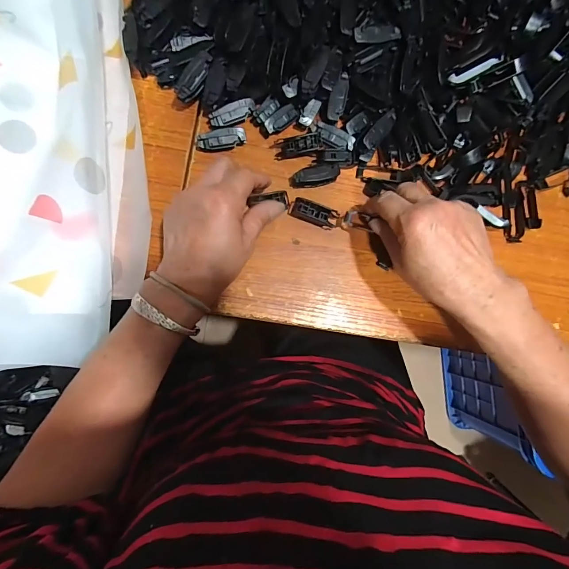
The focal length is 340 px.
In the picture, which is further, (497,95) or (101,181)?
(497,95)

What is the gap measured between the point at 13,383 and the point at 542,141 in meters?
0.937

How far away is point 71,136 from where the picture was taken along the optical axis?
30.3 cm

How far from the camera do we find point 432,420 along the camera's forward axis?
94.4cm

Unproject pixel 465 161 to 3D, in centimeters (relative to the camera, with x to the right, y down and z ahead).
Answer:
(18.8, -12.8, 35.0)

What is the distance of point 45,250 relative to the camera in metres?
0.306

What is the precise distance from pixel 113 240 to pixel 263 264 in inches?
5.88

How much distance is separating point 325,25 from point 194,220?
0.240 meters

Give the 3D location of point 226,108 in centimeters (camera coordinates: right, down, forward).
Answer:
(-5.9, -17.8, 34.1)

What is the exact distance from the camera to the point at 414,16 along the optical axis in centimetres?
33.8

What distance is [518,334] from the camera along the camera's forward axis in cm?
25.9

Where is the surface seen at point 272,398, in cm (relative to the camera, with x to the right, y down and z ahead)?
(-1.4, 12.7, 37.5)

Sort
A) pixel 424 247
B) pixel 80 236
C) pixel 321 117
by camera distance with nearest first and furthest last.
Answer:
1. pixel 424 247
2. pixel 80 236
3. pixel 321 117

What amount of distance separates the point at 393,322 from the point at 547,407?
14.1 centimetres

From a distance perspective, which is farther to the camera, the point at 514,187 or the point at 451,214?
the point at 514,187

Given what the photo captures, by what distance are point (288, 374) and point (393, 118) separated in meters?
0.308

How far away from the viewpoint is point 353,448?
248 millimetres

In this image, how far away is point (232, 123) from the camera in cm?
34.9

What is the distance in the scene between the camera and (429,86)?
1.179 ft

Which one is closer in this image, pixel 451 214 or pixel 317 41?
pixel 451 214

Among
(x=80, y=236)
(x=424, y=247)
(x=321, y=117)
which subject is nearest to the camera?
(x=424, y=247)

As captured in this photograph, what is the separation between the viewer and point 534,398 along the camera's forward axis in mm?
275

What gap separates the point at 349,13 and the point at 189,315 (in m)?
0.324
